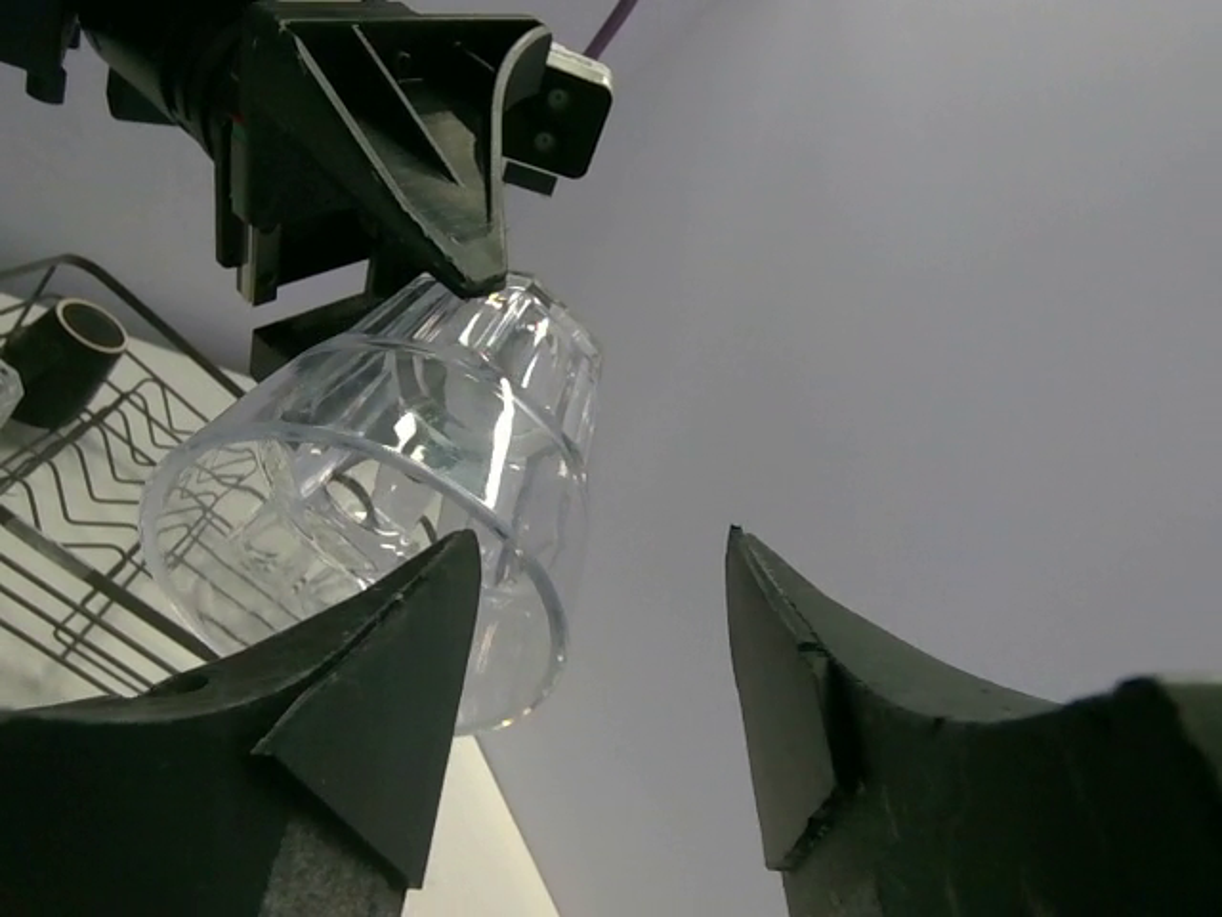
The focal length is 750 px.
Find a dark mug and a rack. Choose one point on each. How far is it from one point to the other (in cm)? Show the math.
Dark mug: pixel (58, 358), depth ≈ 52.8 cm
Rack: pixel (86, 516), depth ≈ 55.9 cm
Difference across the image ≈ 11.5 cm
Depth difference = 55.9 - 52.8 = 3.1 cm
Total distance = √(difference across the image² + depth difference²) = √(11.5² + 3.1²) = 11.9 cm
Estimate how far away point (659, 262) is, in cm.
79.8
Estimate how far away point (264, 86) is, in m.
0.183
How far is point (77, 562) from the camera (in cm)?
42.7
